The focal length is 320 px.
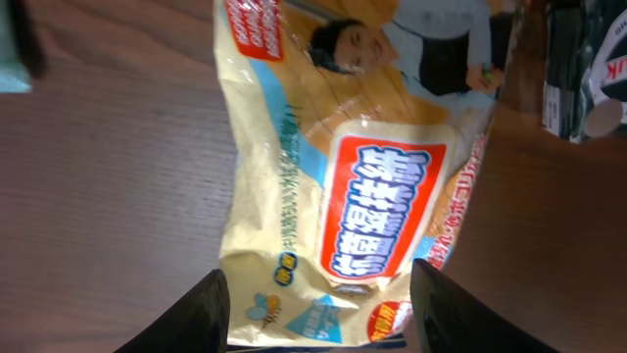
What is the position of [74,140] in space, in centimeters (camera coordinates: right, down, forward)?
(-12.3, -1.8, 16.5)

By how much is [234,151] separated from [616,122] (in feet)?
0.590

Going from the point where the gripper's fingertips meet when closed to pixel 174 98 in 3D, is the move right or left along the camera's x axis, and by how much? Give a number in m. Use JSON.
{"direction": "left", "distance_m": 0.067}

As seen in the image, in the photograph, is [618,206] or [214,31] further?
[618,206]

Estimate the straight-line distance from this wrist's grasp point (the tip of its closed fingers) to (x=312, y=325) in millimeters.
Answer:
82

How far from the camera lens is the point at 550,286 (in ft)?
0.710

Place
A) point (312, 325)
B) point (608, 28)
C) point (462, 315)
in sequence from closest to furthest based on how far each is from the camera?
point (462, 315) → point (608, 28) → point (312, 325)

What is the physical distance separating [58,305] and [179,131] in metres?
0.160

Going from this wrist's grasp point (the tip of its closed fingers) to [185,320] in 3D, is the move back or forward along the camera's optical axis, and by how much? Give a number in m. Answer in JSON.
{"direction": "back", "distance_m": 0.030}

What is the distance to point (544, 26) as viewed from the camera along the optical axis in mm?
147

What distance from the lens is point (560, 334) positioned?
237 mm

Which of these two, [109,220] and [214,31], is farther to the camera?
[109,220]

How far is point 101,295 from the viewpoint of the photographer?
21.1 cm

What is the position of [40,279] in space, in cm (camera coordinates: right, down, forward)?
(-17.5, 6.8, 20.5)

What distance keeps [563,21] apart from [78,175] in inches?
9.81

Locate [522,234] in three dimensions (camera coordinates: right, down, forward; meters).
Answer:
(0.133, 0.037, 0.197)

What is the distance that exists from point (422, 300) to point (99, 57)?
0.554ft

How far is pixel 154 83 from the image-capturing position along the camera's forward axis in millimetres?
154

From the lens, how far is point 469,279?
0.695 feet

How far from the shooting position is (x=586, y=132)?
143 millimetres

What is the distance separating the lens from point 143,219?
0.611 ft

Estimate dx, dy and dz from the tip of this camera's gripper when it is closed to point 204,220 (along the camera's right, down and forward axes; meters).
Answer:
(-0.062, -0.008, 0.093)

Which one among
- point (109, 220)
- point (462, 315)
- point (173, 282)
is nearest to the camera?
point (462, 315)

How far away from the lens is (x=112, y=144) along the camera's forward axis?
16.6 cm

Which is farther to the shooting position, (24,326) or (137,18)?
(24,326)

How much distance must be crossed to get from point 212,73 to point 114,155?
0.234ft

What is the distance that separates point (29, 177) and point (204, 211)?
96 millimetres
